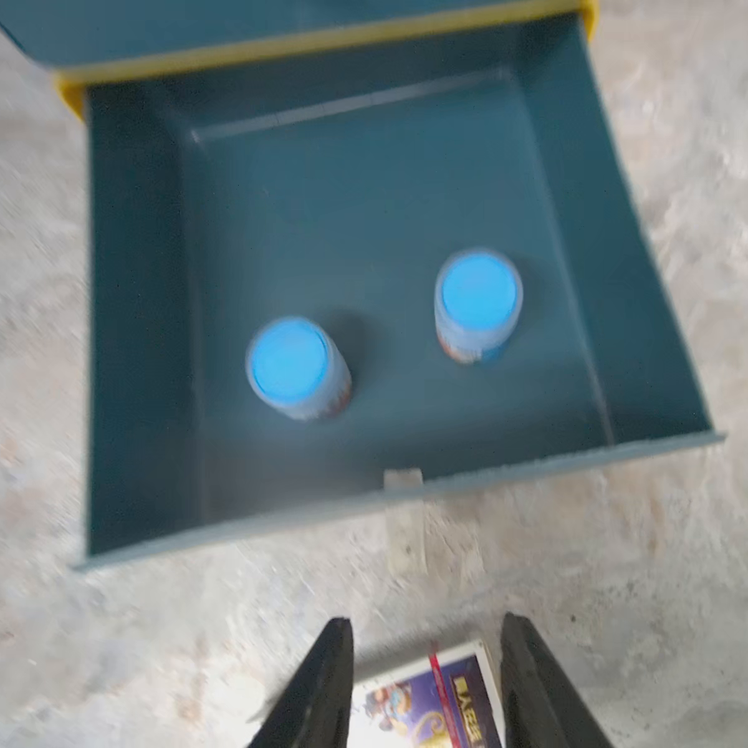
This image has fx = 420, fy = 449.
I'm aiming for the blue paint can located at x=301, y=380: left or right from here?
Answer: left
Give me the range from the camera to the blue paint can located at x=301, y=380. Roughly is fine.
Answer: about 15 cm
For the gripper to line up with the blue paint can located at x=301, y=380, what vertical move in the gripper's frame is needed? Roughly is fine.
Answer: up by 2 cm
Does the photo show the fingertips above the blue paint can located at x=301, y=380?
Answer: no
